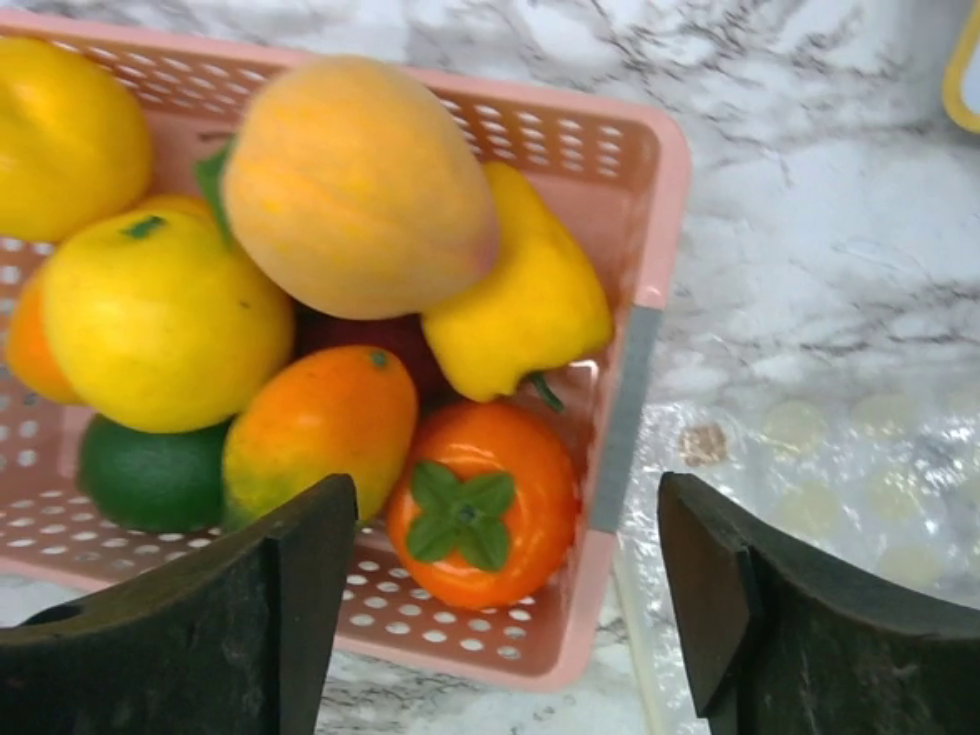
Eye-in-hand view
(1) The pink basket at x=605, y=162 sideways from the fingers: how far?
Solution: right 3.7 cm
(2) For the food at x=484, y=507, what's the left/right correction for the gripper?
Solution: left 1.3 cm
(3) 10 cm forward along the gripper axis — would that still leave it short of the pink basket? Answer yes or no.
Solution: yes
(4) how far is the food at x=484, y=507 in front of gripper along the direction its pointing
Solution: about 5.1 cm
